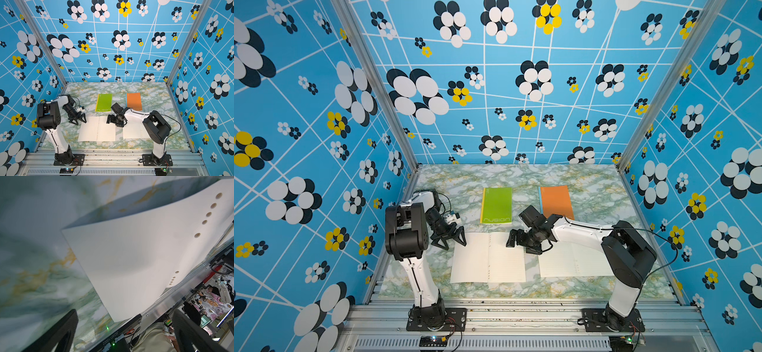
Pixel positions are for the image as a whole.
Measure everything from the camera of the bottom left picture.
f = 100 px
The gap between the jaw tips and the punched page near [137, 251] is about 5.8 cm.
